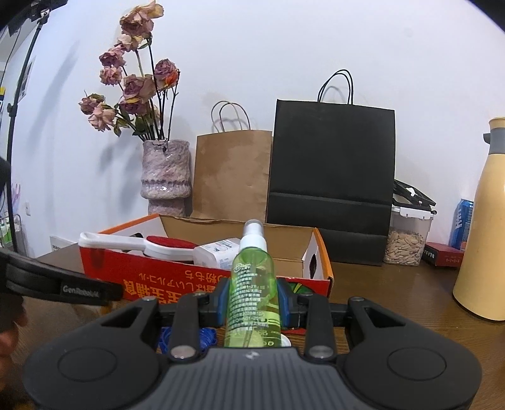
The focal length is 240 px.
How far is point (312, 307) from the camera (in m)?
0.09
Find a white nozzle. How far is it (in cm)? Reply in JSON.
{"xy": [253, 238], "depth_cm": 16.8}
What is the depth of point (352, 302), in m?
0.09
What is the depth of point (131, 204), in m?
0.71
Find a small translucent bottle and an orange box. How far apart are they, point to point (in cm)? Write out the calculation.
Small translucent bottle: pixel (253, 320), depth ≈ 10.3 cm
Orange box: pixel (297, 249), depth ≈ 43.7 cm
Gap in the image plane ≈ 8.2 cm
Depth gap = 43.7 - 10.3 = 33.4 cm
Straight-line distance = sqrt(gap in the image plane^2 + depth gap^2) = sqrt(8.2^2 + 33.4^2) = 34.4 cm
